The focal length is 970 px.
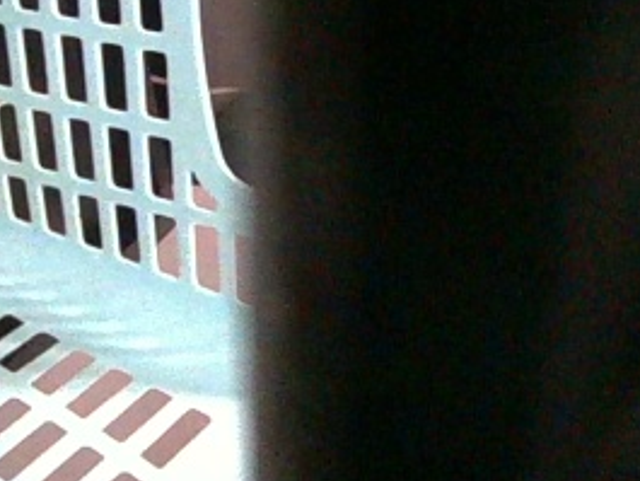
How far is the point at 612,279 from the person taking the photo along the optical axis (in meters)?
0.112

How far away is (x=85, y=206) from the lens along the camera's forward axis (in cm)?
32.0

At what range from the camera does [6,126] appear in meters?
0.320

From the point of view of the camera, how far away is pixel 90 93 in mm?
300

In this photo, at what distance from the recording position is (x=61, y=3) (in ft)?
0.953

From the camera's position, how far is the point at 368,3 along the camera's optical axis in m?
0.108

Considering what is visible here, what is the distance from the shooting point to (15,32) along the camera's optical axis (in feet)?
0.978

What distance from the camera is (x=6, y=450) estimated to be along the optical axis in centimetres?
28.2

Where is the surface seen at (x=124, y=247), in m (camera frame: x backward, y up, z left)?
(-0.321, -0.002, 0.065)

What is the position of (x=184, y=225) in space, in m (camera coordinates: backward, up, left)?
(-0.303, 0.005, 0.043)

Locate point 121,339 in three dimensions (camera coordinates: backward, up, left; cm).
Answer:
(-31.5, -3.2, 6.4)

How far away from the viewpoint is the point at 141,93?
0.289 m
